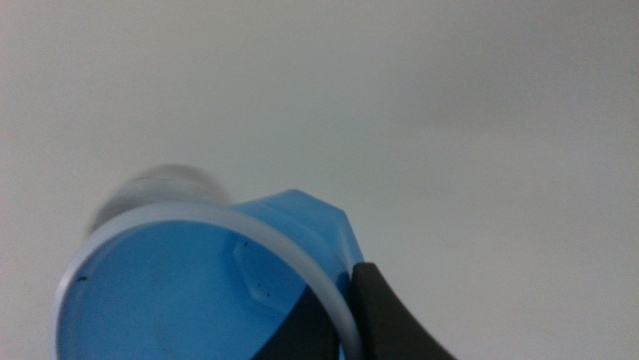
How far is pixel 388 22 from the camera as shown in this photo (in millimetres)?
258

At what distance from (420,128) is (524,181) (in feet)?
0.202

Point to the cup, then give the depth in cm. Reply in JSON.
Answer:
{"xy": [190, 290], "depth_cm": 15.7}

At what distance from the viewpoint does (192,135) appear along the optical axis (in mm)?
271

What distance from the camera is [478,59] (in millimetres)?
249

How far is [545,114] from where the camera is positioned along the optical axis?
9.57 inches

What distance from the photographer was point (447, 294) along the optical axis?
0.804 ft

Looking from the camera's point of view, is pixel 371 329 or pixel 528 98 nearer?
pixel 371 329

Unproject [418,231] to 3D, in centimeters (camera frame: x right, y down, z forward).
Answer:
(5.8, 2.7, 24.9)

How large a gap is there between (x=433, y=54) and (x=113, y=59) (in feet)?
0.634

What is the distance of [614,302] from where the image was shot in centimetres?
23.4

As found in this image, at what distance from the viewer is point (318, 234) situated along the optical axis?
9.79 inches

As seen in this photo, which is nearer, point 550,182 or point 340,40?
point 550,182

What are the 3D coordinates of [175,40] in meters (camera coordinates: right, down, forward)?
(-0.084, -0.086, 0.276)

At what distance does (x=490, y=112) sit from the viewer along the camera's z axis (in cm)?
24.7

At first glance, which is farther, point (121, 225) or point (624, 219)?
point (624, 219)

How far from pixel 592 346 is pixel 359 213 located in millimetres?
138

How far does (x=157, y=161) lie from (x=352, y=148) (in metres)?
0.118
